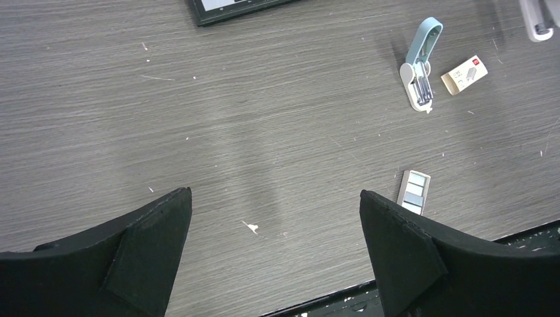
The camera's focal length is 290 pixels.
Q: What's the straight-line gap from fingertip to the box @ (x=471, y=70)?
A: 37.3 centimetres
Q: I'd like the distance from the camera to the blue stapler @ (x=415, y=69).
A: 35.8 centimetres
